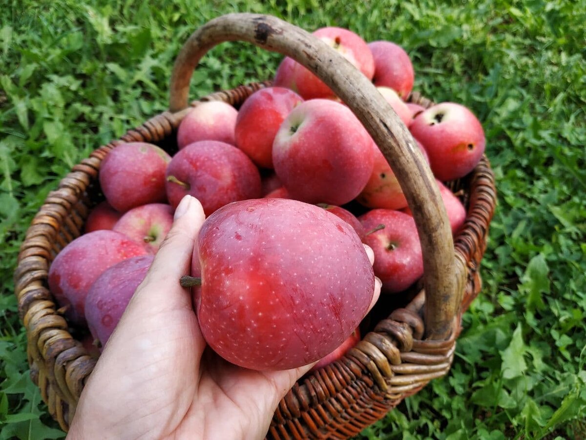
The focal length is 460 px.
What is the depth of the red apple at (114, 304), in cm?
25.8
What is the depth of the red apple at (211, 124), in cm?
40.4
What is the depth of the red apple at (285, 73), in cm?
41.7
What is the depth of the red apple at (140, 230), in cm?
34.6
